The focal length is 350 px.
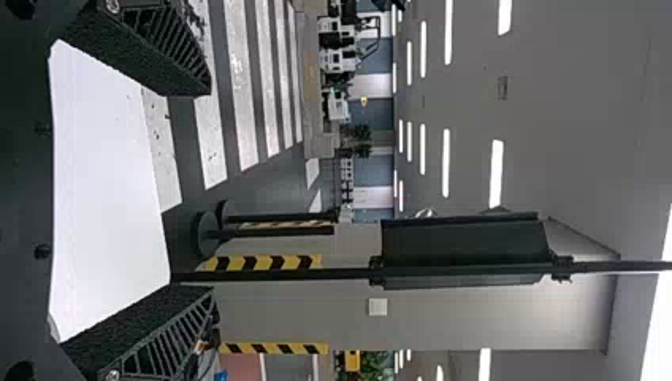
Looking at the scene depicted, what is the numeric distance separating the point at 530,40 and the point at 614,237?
6.454ft

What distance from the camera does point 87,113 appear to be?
0.422m

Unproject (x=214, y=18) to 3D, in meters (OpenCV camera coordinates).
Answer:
(-0.965, -1.300, 2.605)

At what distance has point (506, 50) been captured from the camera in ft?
12.161

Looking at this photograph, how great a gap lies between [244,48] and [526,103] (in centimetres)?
275.3

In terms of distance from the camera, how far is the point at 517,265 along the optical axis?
55.71 inches

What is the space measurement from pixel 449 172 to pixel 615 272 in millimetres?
4894

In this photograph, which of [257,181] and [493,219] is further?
[257,181]

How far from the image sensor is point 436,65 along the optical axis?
269.21 inches

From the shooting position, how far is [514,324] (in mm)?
2300

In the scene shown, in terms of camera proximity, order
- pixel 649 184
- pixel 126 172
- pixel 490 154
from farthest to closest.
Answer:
pixel 490 154
pixel 649 184
pixel 126 172

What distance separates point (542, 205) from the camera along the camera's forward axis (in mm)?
3038

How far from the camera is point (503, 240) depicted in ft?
4.943

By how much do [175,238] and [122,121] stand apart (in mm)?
1682

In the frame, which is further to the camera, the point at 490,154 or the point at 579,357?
the point at 490,154

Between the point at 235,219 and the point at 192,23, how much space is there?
1.413m

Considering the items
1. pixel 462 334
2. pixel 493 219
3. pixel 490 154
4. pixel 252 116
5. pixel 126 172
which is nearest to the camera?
pixel 126 172

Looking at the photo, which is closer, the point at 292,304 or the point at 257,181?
the point at 292,304

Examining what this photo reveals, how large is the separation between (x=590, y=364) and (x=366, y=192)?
12.646 meters

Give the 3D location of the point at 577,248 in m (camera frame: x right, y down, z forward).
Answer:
(1.584, 0.399, 2.289)

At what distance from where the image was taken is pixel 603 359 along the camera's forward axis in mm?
2314

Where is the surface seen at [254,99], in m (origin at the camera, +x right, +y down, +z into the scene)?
(-0.894, -0.922, 3.535)

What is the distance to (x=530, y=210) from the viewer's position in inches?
129.08
